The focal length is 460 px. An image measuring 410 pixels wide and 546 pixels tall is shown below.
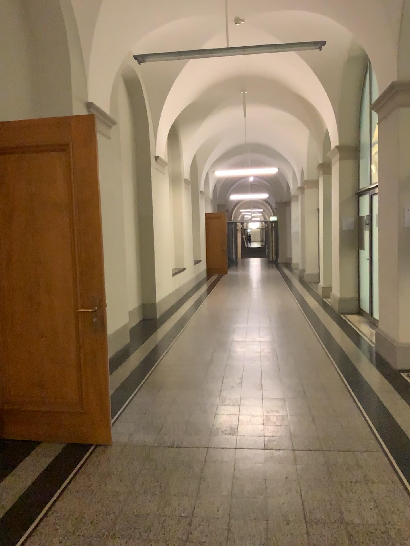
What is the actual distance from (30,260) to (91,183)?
2.42 feet

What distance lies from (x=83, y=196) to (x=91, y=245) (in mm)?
348

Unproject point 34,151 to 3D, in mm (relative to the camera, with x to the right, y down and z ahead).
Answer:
(-1228, -859, 3270)

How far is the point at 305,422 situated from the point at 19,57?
14.1 feet

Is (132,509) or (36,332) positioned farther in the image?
(36,332)

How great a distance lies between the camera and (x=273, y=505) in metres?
2.54

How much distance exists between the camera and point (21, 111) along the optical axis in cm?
453

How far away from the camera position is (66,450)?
3242 mm

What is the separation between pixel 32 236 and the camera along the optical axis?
10.9 feet

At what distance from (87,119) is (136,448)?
2.34 m

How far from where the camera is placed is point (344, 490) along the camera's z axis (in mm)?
2656

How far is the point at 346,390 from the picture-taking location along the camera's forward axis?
4.27m

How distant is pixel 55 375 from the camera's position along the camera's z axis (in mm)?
3379

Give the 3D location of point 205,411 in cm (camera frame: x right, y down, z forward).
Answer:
(-1, 120, 389)

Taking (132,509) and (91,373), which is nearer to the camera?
(132,509)

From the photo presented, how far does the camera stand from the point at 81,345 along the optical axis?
3.30 metres

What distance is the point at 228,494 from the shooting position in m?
2.65

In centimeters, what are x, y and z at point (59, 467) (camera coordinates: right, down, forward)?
(-96, 129, 301)

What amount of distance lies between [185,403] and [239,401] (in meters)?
0.48

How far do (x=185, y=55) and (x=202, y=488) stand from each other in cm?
328

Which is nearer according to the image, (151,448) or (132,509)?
(132,509)
